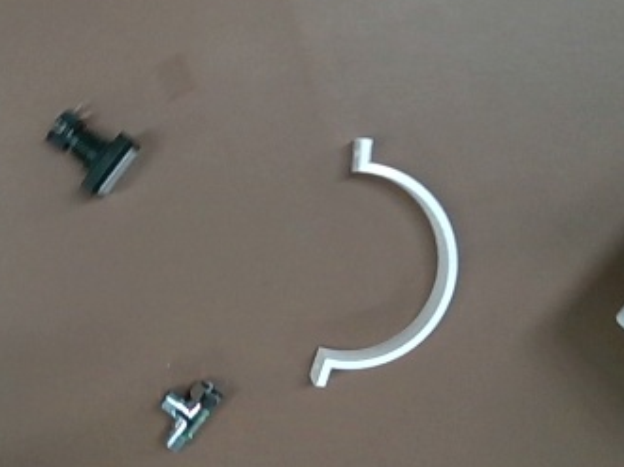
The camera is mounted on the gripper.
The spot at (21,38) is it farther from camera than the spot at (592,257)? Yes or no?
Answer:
No
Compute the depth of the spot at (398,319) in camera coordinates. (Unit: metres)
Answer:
The camera is 0.593 m from the spot at (398,319).
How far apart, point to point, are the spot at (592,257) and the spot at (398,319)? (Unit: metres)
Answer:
About 0.164 m apart.
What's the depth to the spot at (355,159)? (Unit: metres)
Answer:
The depth is 0.566 m.
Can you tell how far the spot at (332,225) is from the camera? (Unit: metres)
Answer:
Estimated at 0.577 m.
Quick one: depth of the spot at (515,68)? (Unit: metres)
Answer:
Looks like 0.592 m.
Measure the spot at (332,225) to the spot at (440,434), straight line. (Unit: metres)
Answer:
The distance is about 0.193 m.
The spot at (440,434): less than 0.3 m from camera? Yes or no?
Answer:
No
